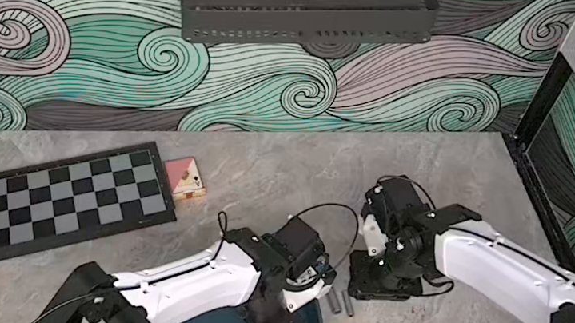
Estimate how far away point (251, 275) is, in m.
0.64
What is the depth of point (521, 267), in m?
0.56
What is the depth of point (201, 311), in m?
0.61
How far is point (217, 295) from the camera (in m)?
0.62
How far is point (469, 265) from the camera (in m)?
0.62
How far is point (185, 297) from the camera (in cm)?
57.3
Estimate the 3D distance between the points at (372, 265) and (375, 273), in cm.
1.5
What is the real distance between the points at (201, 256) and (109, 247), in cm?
47.0
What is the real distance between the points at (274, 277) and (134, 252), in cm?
44.3
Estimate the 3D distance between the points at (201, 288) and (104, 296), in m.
0.10
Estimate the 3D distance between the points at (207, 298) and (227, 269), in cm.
4.2
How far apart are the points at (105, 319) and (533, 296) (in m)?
0.40
